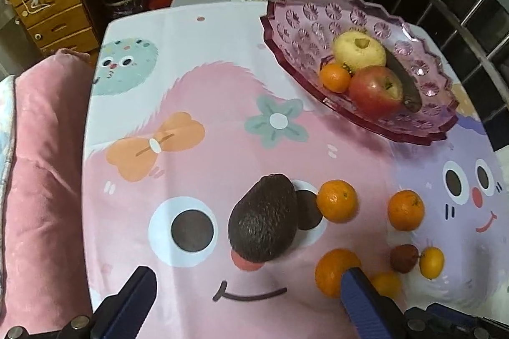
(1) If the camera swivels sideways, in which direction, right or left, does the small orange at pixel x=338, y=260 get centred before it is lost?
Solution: right
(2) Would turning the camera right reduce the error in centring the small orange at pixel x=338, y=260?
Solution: yes
